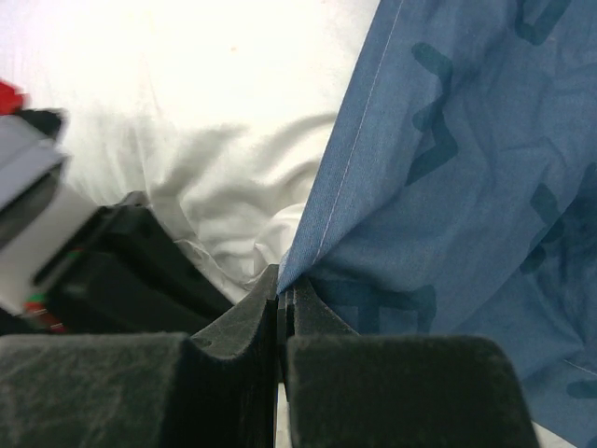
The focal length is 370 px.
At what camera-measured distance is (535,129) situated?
0.185 metres

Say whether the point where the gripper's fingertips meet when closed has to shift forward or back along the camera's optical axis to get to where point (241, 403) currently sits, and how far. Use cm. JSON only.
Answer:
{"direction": "back", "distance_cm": 9.5}

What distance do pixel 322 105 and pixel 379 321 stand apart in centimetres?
9.8

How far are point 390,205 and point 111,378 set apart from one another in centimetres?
12.2

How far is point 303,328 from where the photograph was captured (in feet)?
0.267

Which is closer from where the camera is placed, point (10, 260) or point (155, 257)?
point (10, 260)

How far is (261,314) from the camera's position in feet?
0.300

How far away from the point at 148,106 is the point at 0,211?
0.363 ft

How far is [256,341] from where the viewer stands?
2.91 inches

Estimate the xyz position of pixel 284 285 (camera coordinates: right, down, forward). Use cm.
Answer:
(-0.5, 1.9, 11.5)

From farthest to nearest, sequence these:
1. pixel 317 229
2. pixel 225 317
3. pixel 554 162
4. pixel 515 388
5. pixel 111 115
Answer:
pixel 111 115 → pixel 554 162 → pixel 317 229 → pixel 225 317 → pixel 515 388

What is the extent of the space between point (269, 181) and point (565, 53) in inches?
6.95

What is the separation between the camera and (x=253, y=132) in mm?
177

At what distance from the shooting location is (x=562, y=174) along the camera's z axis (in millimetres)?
181

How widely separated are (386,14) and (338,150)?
6.8cm

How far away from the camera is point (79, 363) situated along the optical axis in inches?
1.27

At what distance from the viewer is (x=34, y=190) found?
0.461 ft

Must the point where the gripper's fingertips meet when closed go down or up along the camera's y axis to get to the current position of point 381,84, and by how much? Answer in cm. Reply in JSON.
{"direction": "up", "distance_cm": 7.2}

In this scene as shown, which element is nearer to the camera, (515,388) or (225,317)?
(515,388)

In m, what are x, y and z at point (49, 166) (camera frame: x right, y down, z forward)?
(-0.091, -0.021, 0.132)

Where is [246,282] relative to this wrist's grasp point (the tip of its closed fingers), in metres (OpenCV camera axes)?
(-0.023, 0.013, 0.054)

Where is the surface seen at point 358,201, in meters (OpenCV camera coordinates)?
(0.020, -0.008, 0.125)

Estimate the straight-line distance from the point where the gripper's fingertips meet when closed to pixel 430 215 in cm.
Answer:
6.4

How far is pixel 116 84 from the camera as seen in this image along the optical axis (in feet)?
0.752

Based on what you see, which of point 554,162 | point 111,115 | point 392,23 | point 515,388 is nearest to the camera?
point 515,388

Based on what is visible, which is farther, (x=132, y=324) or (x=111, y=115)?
(x=111, y=115)

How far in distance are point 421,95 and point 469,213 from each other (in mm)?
55
